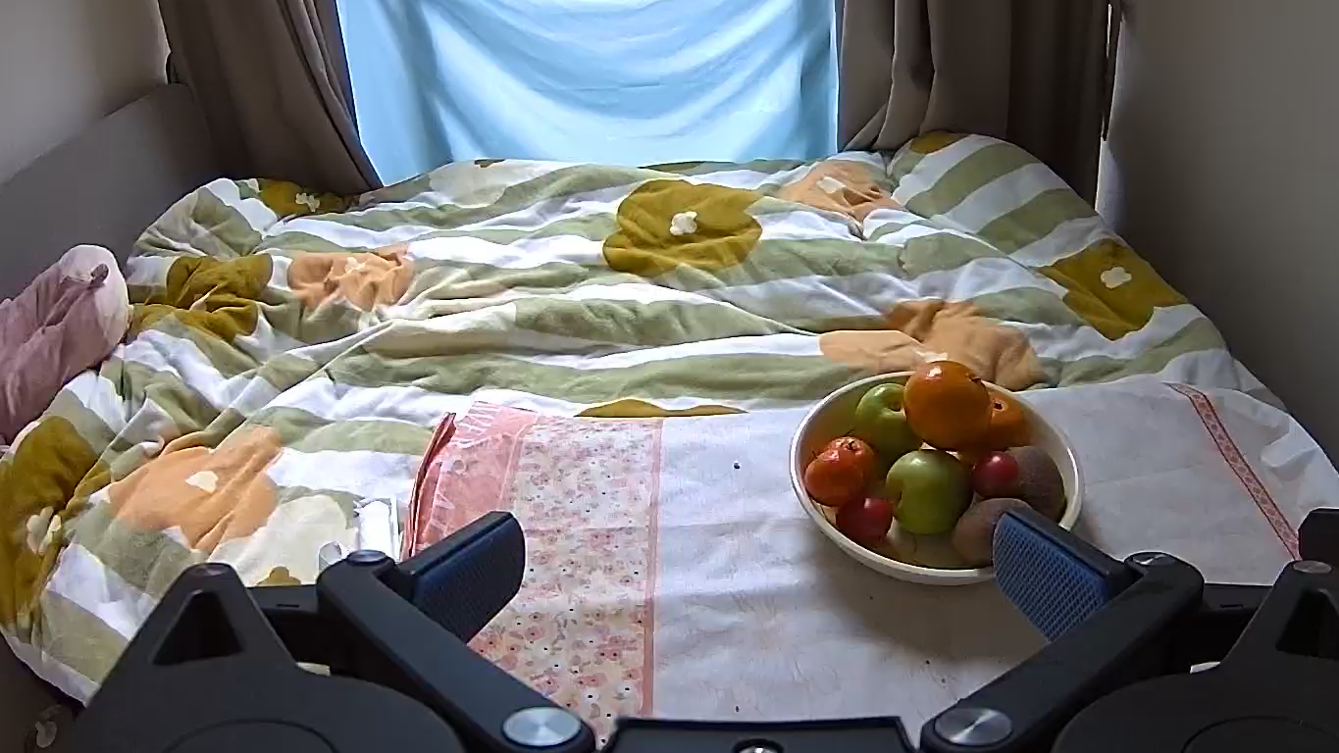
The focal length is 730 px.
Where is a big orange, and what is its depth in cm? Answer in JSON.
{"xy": [946, 398], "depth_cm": 44.2}
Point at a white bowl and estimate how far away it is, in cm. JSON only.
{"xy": [941, 567], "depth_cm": 43.0}
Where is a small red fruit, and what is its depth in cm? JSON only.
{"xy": [864, 518], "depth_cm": 44.1}
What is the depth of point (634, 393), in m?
0.890
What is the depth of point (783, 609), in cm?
41.7
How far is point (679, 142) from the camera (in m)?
1.650
